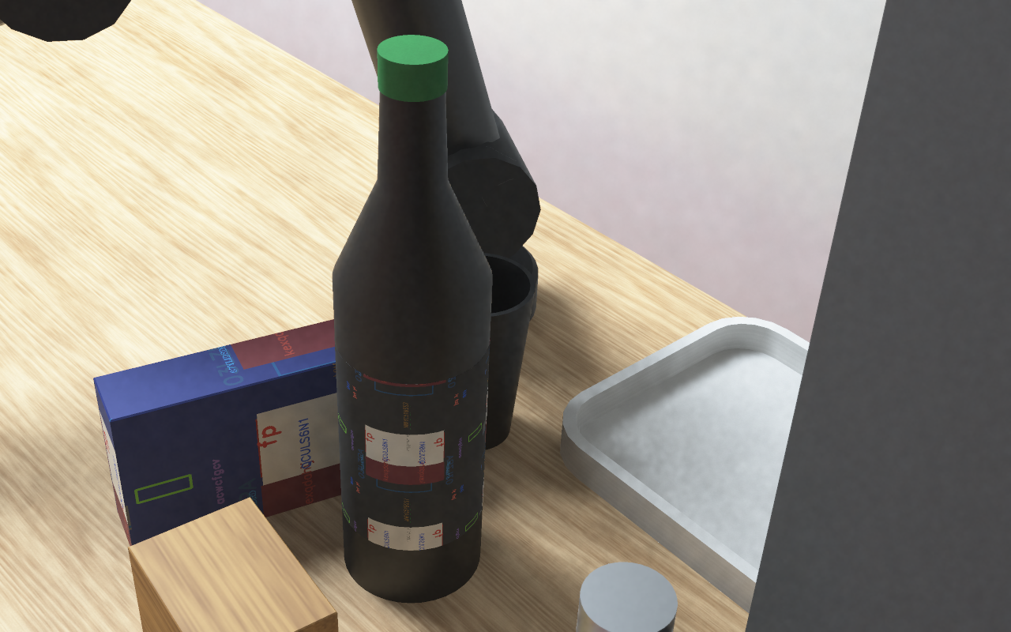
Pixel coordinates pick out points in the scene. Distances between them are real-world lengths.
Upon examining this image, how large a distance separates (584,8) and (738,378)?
393mm

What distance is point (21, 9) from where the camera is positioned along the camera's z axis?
67.6 centimetres

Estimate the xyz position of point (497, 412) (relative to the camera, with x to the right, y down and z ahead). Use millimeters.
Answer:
(-4, 58, 781)

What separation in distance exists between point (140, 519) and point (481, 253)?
9.76 inches

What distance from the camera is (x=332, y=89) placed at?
118.7cm

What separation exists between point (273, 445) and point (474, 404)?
139 mm

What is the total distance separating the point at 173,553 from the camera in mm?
609

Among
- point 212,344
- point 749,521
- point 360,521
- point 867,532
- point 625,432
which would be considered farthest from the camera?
point 212,344

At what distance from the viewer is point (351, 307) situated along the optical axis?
0.60 meters

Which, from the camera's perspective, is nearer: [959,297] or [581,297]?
[959,297]

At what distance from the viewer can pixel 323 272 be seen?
94.7 cm

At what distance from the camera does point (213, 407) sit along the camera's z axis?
682 millimetres

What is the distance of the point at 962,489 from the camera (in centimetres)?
28.9

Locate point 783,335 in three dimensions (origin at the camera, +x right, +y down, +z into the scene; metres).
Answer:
(0.185, 0.013, 0.867)

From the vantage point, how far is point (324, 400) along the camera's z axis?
0.71 m

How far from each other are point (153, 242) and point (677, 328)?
1.285 ft

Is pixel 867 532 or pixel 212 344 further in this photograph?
pixel 212 344
